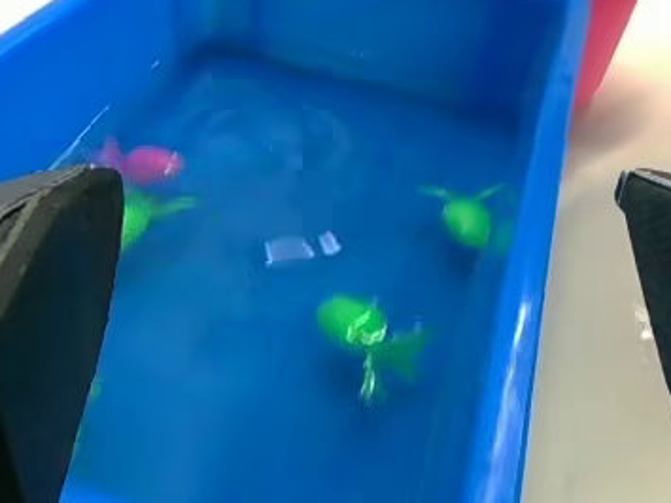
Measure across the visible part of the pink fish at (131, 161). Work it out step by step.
Real span ≈ 3.4 cm
Opposite edges: (97, 155), (179, 171)
Apparent span = √((179 - 97)² + (171 - 155)²) = 84 px
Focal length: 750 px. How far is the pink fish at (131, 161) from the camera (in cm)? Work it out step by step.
Depth = focal length × real span / apparent span = 750 × 3.4 / 84 = 30.4 cm
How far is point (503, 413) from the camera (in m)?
0.155
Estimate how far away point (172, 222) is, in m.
0.286
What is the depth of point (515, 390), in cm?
16.0
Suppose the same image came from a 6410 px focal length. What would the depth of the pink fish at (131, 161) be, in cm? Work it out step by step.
Depth = focal length × real span / apparent span = 6410 × 3.4 / 84 = 259.5 cm
